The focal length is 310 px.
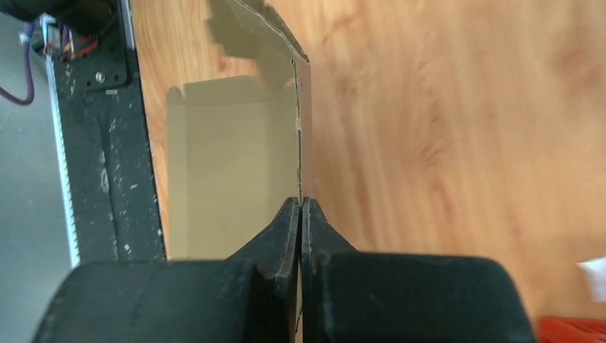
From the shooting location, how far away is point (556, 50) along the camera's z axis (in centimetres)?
37.7

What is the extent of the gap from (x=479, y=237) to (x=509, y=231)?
0.037 m

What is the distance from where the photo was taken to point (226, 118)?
15.42 inches

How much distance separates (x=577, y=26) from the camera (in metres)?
0.377

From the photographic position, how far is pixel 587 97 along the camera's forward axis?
14.65 inches

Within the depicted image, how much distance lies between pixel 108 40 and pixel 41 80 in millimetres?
114

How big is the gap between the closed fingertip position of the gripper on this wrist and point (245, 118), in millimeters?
259

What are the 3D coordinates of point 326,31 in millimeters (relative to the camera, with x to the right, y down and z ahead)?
(35, -182, 401)

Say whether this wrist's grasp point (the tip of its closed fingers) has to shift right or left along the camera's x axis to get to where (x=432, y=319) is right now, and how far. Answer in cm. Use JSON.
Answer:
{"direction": "right", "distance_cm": 1.9}

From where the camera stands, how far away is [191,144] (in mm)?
400

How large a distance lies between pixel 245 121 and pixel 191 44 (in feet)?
0.455

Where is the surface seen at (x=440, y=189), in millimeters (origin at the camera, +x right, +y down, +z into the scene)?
(176, 24, 381)

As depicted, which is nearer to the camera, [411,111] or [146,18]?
[411,111]

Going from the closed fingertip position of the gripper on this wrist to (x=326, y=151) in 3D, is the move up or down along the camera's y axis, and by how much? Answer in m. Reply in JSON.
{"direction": "up", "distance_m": 0.041}

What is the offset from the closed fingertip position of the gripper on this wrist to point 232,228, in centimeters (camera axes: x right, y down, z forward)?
(-7.8, 5.5, 23.5)

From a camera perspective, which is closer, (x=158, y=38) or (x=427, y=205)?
(x=427, y=205)

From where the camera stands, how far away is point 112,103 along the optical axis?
416 mm

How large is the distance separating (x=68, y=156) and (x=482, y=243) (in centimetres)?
55.4

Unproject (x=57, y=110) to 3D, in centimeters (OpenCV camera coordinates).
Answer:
(-33.6, -8.2, 42.1)

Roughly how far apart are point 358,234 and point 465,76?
241 mm

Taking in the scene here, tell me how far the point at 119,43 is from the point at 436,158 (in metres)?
0.444

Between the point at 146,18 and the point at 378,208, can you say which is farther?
the point at 146,18

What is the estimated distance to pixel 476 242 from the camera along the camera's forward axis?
37.5cm

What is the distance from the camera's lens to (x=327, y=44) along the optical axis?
0.400 meters

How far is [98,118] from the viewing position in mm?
415
